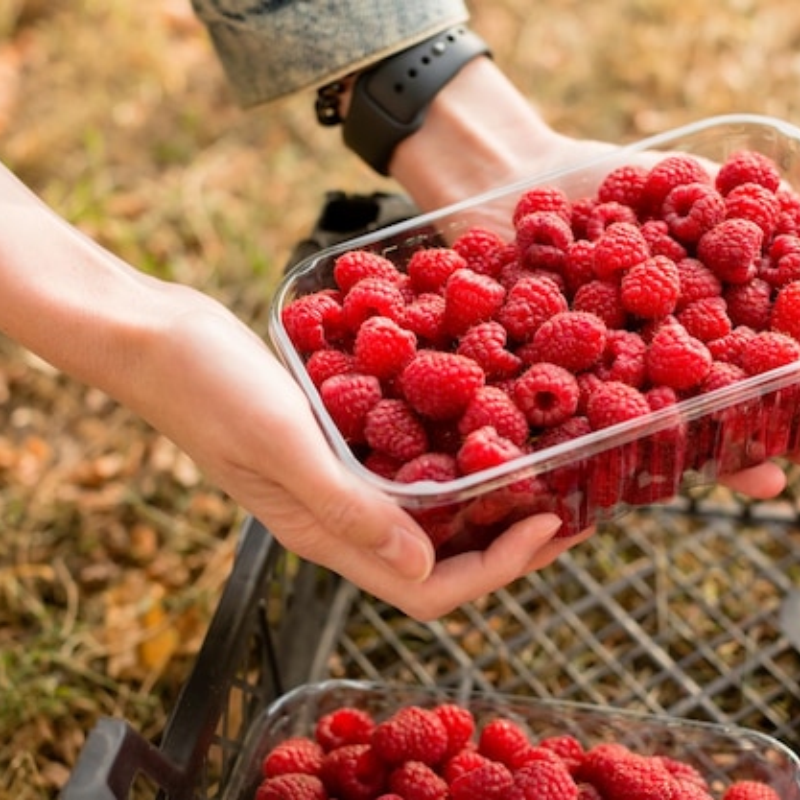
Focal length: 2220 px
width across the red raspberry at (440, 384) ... 2.3 centimetres.
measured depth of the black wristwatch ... 77.6 centimetres.
